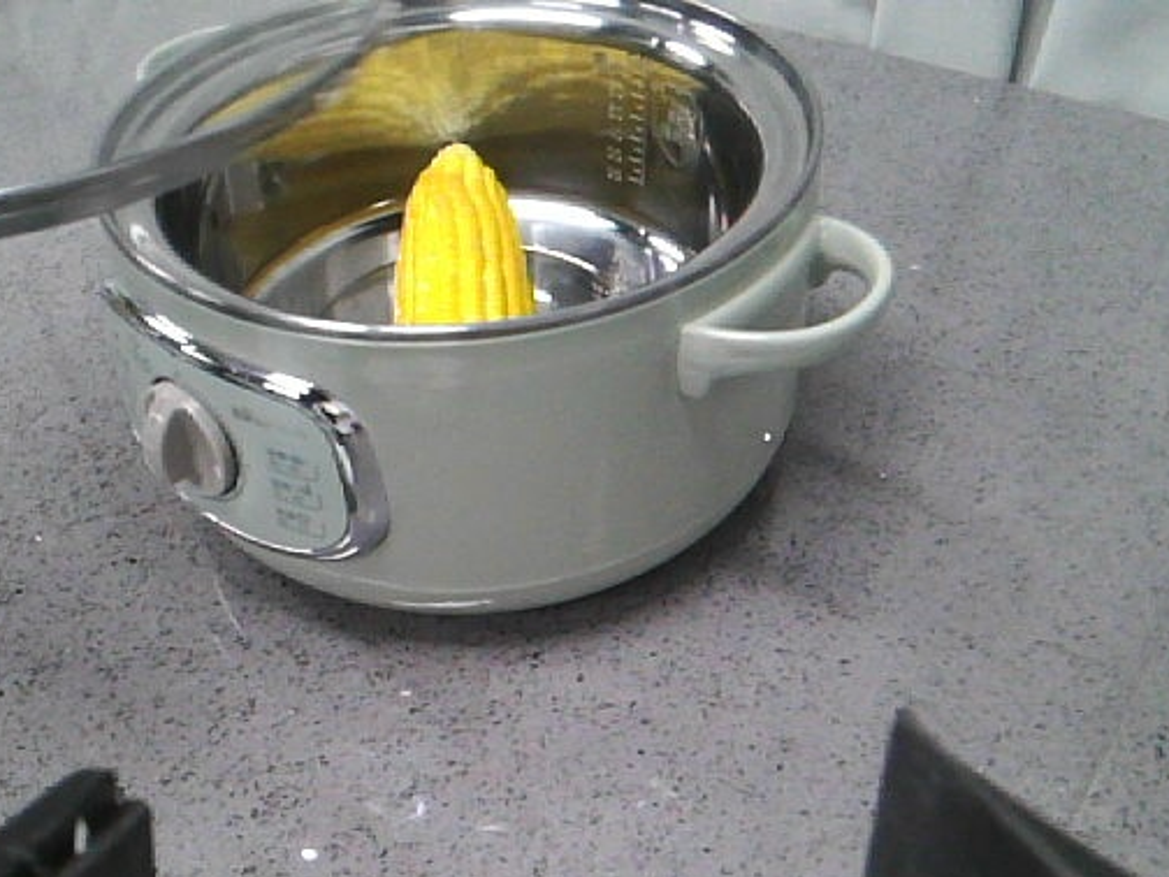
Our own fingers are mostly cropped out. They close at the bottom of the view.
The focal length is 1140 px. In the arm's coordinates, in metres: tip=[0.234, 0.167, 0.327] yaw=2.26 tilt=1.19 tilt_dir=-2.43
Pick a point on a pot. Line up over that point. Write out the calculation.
Pot: pixel (523, 462)
Where the gripper would land: below the image
Error right in the image: about 0.000 m
Error up in the image: about 0.195 m
Image right, in the arm's axes = (cos(yaw), sin(yaw)) = (cos(2.26), sin(2.26)) = (-0.636, 0.772)
Image up, in the arm's axes = (-sin(yaw), cos(yaw)) = (-0.772, -0.636)
Move = error right * image right + error up * image up = 0.000 * (-0.636, 0.772) + 0.195 * (-0.772, -0.636) = (-0.151, -0.124) m
New position = tip + move = (0.234, 0.167) + (-0.151, -0.124) = (0.083, 0.043) m
Distance to move = sqrt((-0.151)^2 + (-0.124)^2) = 0.195 m
Lined up to begin with (within 0.02 m)? 0.195 >= 0.02, so no
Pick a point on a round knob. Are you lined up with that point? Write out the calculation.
Round knob: pixel (189, 446)
Where the gripper would land: below the image
Error right in the image: about -0.102 m
Error up in the image: about 0.214 m
Image right, in the arm's axes = (cos(yaw), sin(yaw)) = (cos(2.26), sin(2.26)) = (-0.636, 0.772)
Image up, in the arm's axes = (-sin(yaw), cos(yaw)) = (-0.772, -0.636)
Move = error right * image right + error up * image up = -0.102 * (-0.636, 0.772) + 0.214 * (-0.772, -0.636) = (-0.100, -0.215) m
New position = tip + move = (0.234, 0.167) + (-0.100, -0.215) = (0.134, -0.048) m
Distance to move = sqrt((-0.100)^2 + (-0.215)^2) = 0.237 m
Lined up (within 0.02 m)? 0.237 >= 0.02, so no
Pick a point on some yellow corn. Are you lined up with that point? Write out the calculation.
Yellow corn: pixel (460, 267)
Where the gripper would land: below the image
Error right in the image: about -0.018 m
Error up in the image: about 0.291 m
Image right, in the arm's axes = (cos(yaw), sin(yaw)) = (cos(2.26), sin(2.26)) = (-0.636, 0.772)
Image up, in the arm's axes = (-sin(yaw), cos(yaw)) = (-0.772, -0.636)
Move = error right * image right + error up * image up = -0.018 * (-0.636, 0.772) + 0.291 * (-0.772, -0.636) = (-0.213, -0.199) m
New position = tip + move = (0.234, 0.167) + (-0.213, -0.199) = (0.021, -0.032) m
Distance to move = sqrt((-0.213)^2 + (-0.199)^2) = 0.291 m
Lined up (within 0.02 m)? 0.291 >= 0.02, so no
